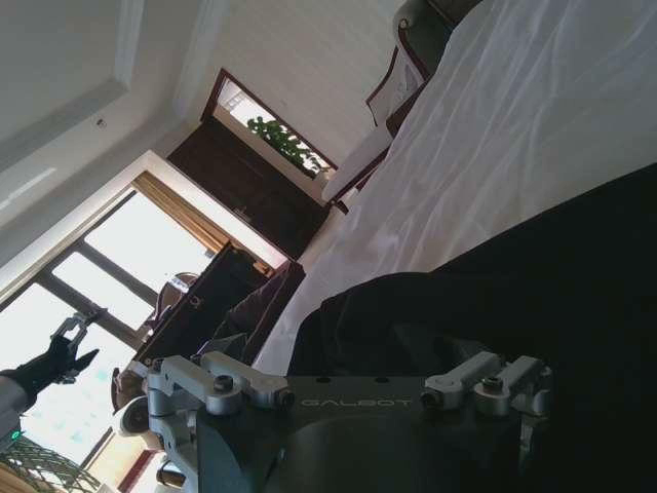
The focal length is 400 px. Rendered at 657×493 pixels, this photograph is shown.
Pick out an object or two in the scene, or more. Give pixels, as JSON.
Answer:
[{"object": "black cloth", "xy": [575, 267]}]

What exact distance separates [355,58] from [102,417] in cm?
437.4

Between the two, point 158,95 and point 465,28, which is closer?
point 465,28

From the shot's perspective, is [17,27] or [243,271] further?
[243,271]

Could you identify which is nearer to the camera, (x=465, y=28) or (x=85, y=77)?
(x=465, y=28)

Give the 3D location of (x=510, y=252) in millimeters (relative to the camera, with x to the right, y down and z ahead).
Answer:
(124, 1, 266)

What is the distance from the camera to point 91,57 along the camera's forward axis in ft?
10.345

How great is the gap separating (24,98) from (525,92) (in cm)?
349.0

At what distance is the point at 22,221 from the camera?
3.788 meters

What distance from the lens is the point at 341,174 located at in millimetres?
3883

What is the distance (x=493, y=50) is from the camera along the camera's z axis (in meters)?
0.749

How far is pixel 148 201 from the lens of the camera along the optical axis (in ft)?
16.760

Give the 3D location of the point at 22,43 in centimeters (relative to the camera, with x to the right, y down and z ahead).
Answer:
(-188.9, -129.9, 250.4)

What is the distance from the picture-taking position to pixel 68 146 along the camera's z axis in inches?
142.09

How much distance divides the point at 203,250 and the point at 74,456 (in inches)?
101.17

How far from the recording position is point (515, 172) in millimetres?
356

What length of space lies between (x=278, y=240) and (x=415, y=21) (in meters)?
2.875

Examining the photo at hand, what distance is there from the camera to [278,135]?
5.056 meters
